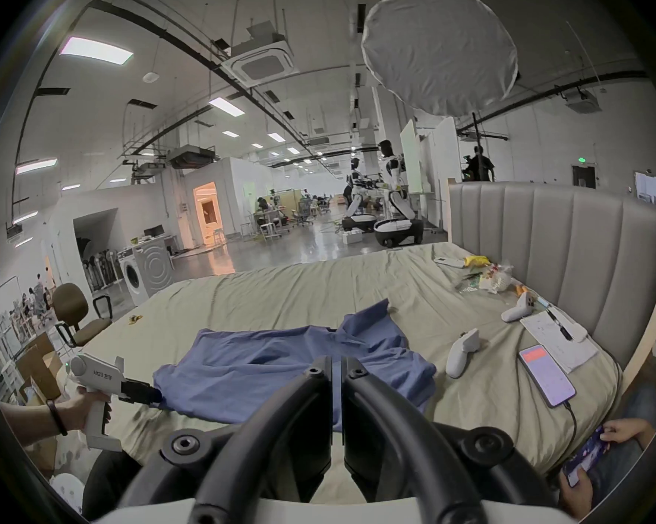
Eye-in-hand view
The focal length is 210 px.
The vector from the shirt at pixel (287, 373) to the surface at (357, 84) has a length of 27.2ft.
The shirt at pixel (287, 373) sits 1.4ft from the camera.
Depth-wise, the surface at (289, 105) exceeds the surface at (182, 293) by 19.1ft.
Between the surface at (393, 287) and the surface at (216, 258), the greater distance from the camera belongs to the surface at (216, 258).
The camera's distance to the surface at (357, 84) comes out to 18.4ft.
